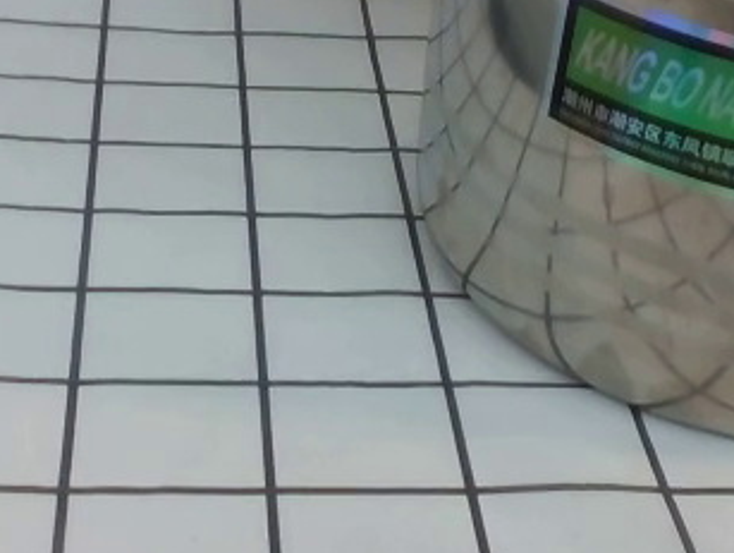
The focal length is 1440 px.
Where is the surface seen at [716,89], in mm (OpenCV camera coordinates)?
(72, -38, 305)

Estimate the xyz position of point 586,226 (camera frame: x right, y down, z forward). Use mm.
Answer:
(51, -12, 340)

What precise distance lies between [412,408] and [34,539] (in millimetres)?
93

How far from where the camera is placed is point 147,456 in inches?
12.54

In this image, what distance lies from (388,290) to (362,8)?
0.493ft

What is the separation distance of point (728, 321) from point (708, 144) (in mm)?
46

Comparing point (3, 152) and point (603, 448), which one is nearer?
point (603, 448)

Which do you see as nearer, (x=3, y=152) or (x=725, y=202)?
(x=725, y=202)

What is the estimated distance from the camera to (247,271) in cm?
37.4

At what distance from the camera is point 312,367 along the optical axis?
34.6cm

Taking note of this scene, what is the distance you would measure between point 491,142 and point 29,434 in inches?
5.17

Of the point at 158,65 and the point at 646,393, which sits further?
the point at 158,65

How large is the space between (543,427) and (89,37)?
0.21m

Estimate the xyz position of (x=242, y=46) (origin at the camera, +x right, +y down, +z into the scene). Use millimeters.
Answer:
(-40, -73, 464)

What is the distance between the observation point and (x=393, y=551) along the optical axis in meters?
0.30

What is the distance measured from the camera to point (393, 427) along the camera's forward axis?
1.091 ft

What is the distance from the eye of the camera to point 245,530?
304 mm

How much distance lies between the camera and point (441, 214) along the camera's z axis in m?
0.38

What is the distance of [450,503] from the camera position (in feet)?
1.03

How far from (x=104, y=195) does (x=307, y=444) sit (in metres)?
0.11

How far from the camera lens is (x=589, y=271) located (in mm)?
345
